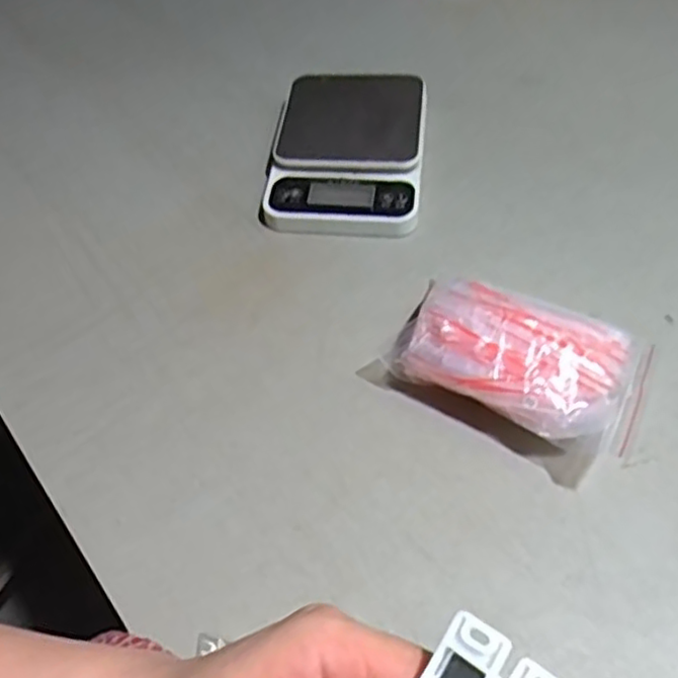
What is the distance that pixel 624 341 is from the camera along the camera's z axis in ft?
1.600

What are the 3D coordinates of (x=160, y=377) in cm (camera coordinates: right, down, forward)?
(-14.7, 3.2, 55.1)

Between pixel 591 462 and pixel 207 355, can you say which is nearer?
pixel 591 462

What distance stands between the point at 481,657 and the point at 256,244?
47.8 cm

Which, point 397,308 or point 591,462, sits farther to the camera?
point 397,308

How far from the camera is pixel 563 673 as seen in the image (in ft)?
1.342

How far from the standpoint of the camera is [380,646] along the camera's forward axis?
0.762 ft

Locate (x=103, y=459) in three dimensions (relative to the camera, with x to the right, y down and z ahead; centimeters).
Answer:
(-18.0, 9.3, 51.1)

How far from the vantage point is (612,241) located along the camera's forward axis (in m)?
0.603

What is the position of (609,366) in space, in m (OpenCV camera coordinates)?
(0.189, 0.019, 0.467)

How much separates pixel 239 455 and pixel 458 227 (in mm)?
288

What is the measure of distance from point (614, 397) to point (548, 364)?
1.97 inches

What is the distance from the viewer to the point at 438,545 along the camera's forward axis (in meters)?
0.463

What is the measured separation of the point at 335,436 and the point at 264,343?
0.360 ft

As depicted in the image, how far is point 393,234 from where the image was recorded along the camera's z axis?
617mm

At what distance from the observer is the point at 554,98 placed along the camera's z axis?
751 millimetres

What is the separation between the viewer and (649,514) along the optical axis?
0.463 m

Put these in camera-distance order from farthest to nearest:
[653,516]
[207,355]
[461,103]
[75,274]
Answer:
[461,103] → [75,274] → [207,355] → [653,516]

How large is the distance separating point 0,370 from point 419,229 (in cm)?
38.6

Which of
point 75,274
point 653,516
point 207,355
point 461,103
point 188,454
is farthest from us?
point 461,103

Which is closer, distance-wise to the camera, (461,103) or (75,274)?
(75,274)

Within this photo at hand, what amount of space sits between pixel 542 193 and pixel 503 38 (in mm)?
305

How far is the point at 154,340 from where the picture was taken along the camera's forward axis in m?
0.574
